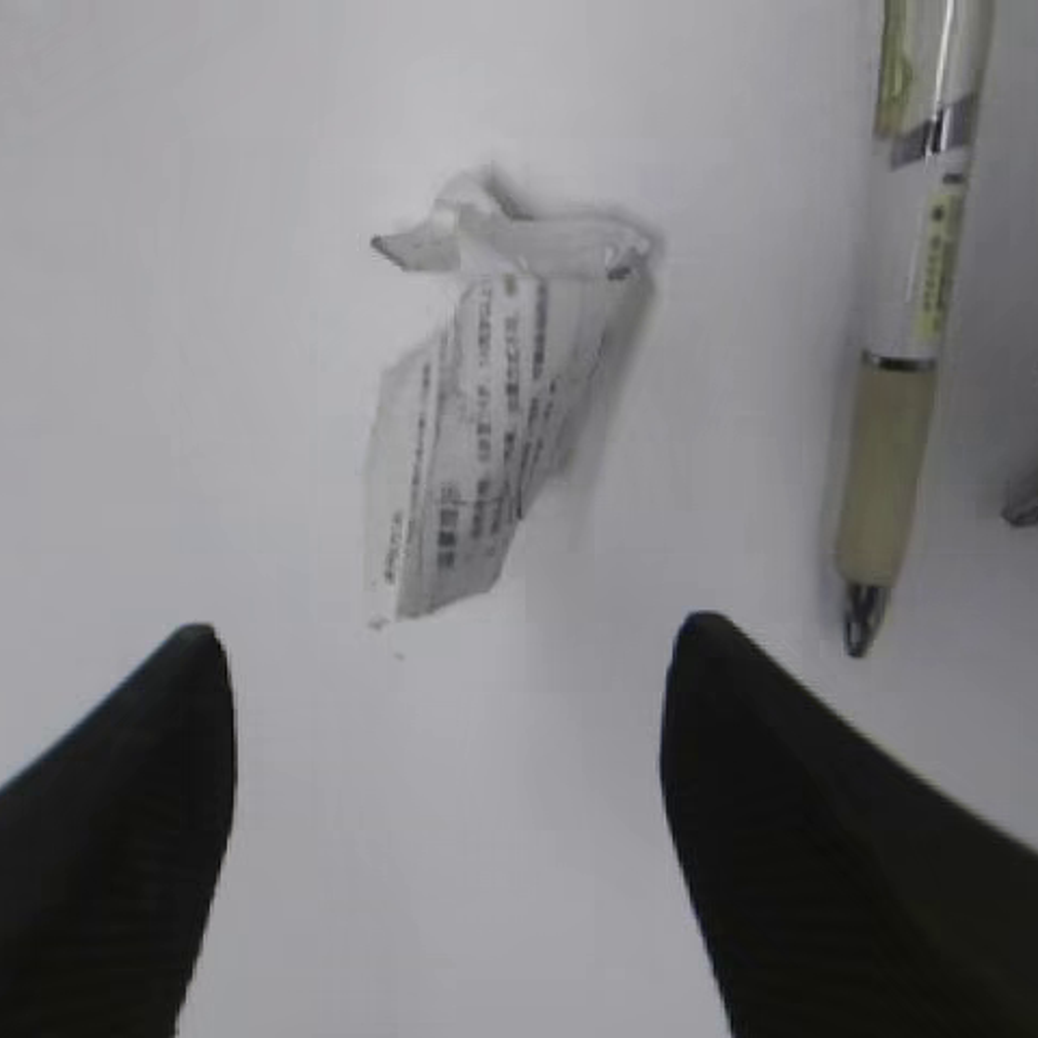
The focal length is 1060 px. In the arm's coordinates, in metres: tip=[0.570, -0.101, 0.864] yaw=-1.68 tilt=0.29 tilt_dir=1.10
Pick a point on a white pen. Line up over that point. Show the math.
White pen: pixel (935, 63)
Spot straight below the gripper: (532, 532)
Gap right in the picture ≈ 0.054 m
Gap up in the picture ≈ 0.071 m
Picture right, in the arm's axes = (cos(yaw), sin(yaw)) = (cos(-1.68), sin(-1.68)) = (-0.109, -0.994)
Picture up, in the arm's axes = (-sin(yaw), cos(yaw)) = (0.994, -0.109)
Move = gap right × picture right + gap up × picture up = 0.054 × (-0.109, -0.994) + 0.071 × (0.994, -0.109) = (0.065, -0.061) m
Goal = tip + move = (0.570, -0.101) + (0.065, -0.061) = (0.635, -0.162) m
Distance to move = √(0.065² + (-0.061)²) = 0.089 m
Lined up before the move (within 0.02 m)? 0.089 ≥ 0.02, so no
